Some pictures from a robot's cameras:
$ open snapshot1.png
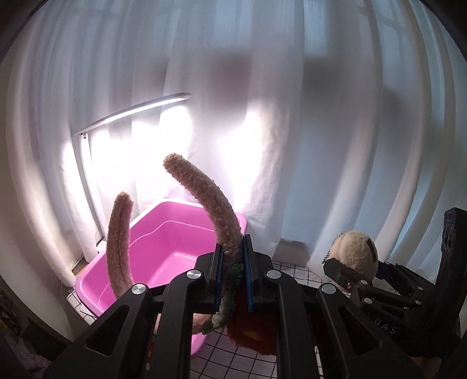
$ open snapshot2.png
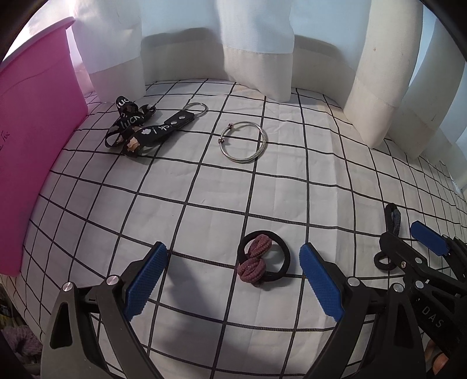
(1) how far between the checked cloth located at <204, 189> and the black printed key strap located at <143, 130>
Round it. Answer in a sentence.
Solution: The black printed key strap located at <143, 130> lies at a distance from the checked cloth located at <204, 189> of about 8 centimeters.
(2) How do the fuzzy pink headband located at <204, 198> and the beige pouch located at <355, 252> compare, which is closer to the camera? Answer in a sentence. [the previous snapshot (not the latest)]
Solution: Checking the fuzzy pink headband located at <204, 198> against the beige pouch located at <355, 252>, the one with less depth is the fuzzy pink headband.
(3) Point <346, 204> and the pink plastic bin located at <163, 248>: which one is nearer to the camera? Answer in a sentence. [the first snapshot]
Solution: Between the pink plastic bin located at <163, 248> and point <346, 204>, the nearer to the camera turns out to be point <346, 204>.
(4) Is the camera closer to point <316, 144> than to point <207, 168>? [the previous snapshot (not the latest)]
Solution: yes
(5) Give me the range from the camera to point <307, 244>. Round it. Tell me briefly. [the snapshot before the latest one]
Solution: Looking through the camera, point <307, 244> is about 49 centimeters away.
